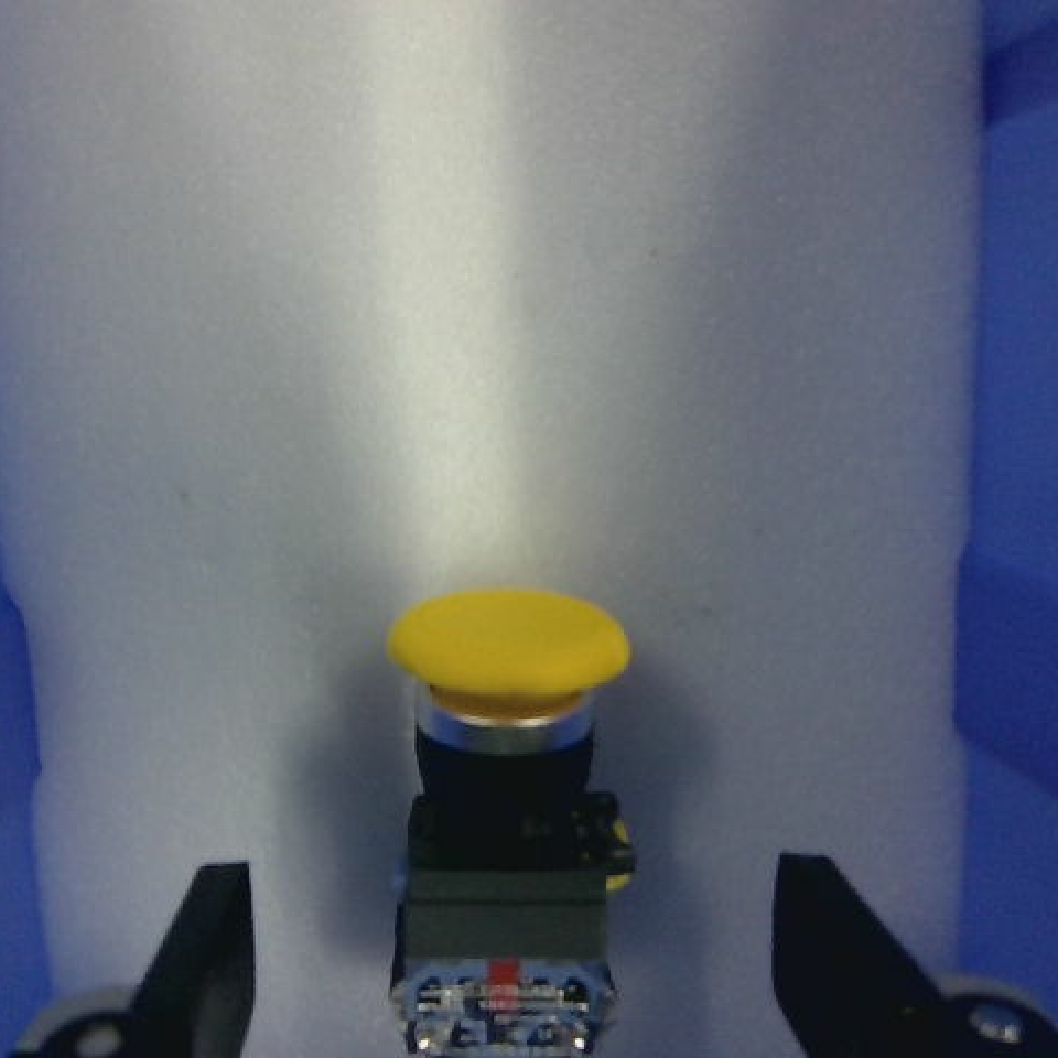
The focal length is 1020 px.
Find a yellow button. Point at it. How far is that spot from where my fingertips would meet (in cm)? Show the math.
Where the fingertips would meet: pixel (510, 901), depth ~ 16.0 cm
Yellow button: pixel (530, 644), depth ~ 16.3 cm
Ahead = object depth - fingertip depth = 16.3 - 16.0 = 0.3 cm
Right of the fingertips ~ 0.3 cm
Down from the fingertips ~ -4.0 cm
Distance = sqrt(ahead**2 + right**2 + down**2) = sqrt(0.3**2 + 0.3**2 + (-4.0)**2) = 4.0 cm
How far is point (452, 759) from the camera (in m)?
0.160
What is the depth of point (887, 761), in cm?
19.2
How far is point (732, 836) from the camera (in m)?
0.195
